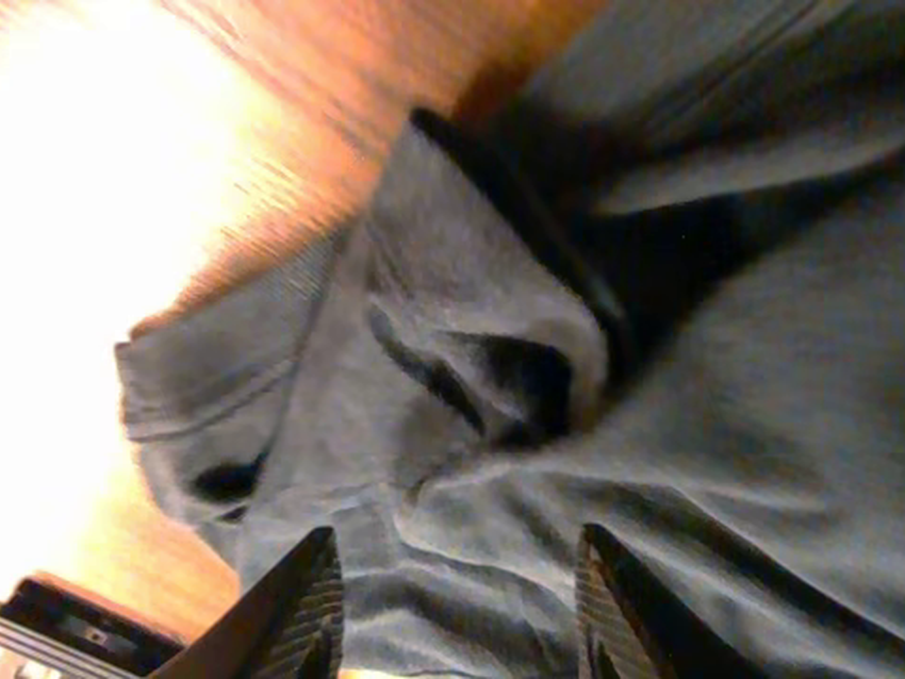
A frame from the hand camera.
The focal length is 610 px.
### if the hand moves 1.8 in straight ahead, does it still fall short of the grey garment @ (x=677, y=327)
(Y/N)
N

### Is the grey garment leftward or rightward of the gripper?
right

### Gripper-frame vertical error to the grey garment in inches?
up: 1.1 in

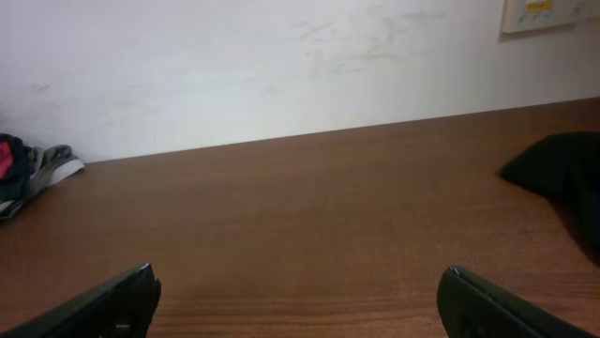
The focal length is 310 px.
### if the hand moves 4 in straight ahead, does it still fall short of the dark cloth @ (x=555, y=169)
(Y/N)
Y

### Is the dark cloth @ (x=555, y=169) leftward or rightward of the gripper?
right

